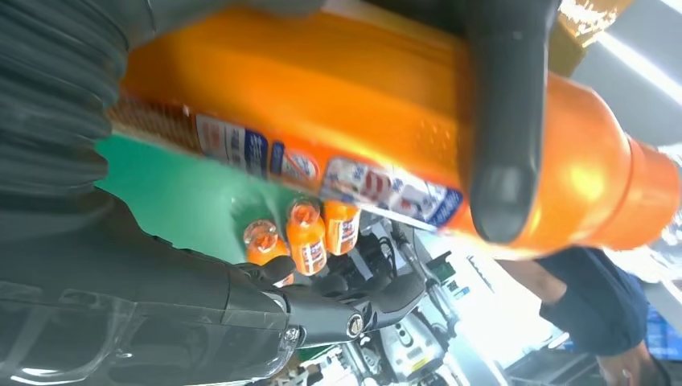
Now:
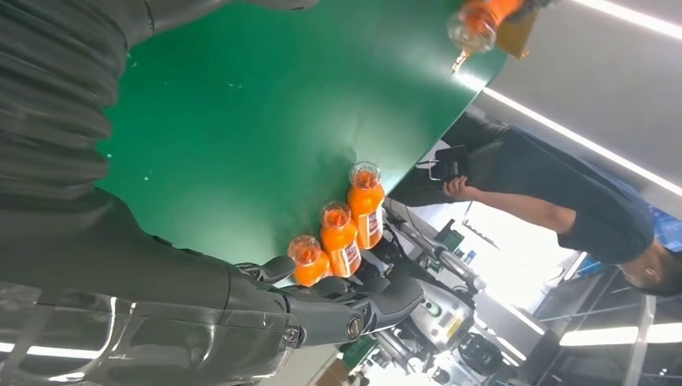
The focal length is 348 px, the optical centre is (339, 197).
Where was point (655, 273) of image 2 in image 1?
[632, 376]
